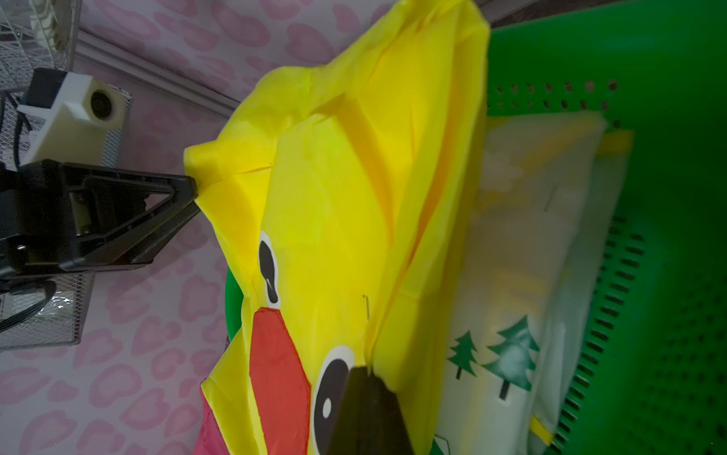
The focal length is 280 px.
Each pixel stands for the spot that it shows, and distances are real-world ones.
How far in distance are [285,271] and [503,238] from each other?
4.79 inches

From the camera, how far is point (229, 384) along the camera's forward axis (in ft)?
0.734

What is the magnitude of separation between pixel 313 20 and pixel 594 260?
0.352m

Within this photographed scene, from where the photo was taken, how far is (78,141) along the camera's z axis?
0.192m

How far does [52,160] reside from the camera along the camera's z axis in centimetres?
16.6

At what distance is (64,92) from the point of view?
0.620 ft

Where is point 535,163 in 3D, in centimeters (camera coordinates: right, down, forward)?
(8.0, -2.8, 13.1)

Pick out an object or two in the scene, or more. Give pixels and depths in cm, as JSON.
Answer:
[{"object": "white tree-printed bag", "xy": [504, 254], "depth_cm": 14.1}]

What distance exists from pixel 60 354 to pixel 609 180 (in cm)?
73.3

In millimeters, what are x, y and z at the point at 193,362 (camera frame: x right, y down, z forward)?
(-362, 267, 586)

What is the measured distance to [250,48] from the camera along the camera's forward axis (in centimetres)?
39.5

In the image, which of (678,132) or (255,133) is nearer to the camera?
(678,132)

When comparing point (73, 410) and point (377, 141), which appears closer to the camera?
point (377, 141)

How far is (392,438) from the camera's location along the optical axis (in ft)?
0.210

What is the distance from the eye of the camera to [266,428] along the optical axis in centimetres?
17.7

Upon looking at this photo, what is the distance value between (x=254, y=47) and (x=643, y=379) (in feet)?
1.624

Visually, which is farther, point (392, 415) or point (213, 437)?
point (213, 437)

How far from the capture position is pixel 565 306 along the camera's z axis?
133 millimetres
